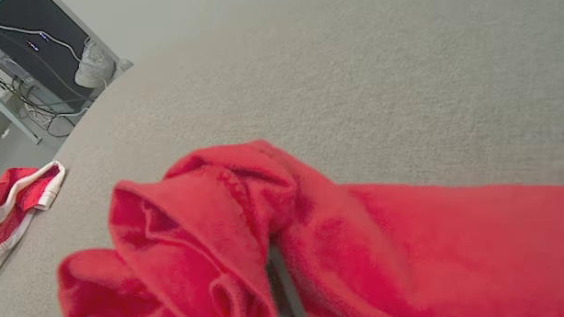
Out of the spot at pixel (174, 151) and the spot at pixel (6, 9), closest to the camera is the spot at pixel (174, 151).
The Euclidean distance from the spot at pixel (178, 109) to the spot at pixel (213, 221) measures 32.3 centimeters.
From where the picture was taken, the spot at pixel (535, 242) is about 13.7 centimeters away.
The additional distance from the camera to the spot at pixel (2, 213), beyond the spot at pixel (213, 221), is 34.5 centimeters.
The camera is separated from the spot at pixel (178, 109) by 39.9 centimeters.
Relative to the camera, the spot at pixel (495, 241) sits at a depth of 13.9 centimeters.
